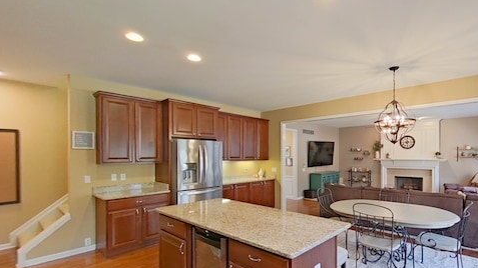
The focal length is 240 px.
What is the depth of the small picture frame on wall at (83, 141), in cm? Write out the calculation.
Opposite edges: (71, 140), (95, 140)
Actual span ≈ 35.5 cm
Span in pixels = 95 - 71 = 24 px
Depth = focal length × actual span / span in pixels = 240 × 35.5 / 24 = 355.0 cm
